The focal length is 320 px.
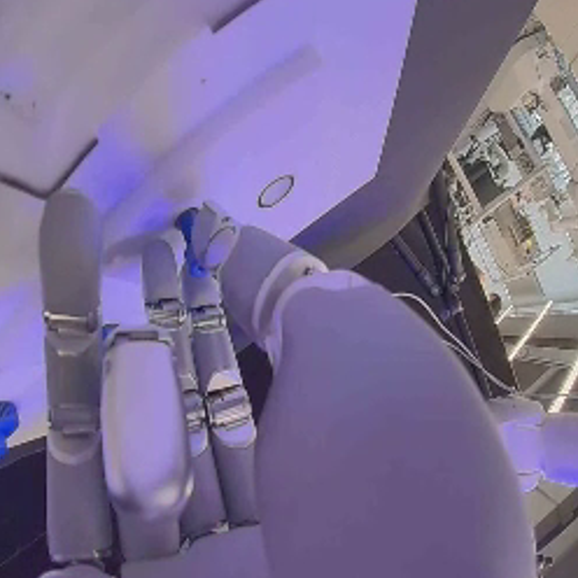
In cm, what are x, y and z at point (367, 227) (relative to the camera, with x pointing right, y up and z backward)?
(10.7, 6.9, -42.5)

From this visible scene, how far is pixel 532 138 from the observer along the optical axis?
8.171ft

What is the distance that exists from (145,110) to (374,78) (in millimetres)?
109

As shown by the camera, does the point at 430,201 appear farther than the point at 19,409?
Yes

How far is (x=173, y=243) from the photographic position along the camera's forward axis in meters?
0.141

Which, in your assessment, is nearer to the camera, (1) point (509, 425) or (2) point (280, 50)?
(2) point (280, 50)

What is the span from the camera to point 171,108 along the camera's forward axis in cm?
8.5

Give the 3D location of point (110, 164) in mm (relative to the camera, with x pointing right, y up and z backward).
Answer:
(-54, 32, -85)

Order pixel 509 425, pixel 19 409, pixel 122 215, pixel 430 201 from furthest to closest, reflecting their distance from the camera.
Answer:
1. pixel 430 201
2. pixel 509 425
3. pixel 19 409
4. pixel 122 215

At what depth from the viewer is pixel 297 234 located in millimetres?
265

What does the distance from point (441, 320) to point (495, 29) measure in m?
0.581

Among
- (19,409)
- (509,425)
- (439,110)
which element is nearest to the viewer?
(19,409)

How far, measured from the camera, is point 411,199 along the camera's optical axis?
1.488 ft

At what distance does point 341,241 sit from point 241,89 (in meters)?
0.305

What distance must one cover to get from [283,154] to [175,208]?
0.182ft

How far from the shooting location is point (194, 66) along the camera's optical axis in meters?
0.078

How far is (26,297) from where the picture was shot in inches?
4.07

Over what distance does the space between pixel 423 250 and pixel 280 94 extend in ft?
2.203

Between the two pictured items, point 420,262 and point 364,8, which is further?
point 420,262

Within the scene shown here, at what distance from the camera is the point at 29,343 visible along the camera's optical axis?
0.126 meters

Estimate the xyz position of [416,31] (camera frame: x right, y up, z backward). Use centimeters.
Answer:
(5.9, 9.8, -12.5)

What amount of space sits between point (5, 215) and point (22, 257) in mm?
21

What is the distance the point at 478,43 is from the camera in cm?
16.4
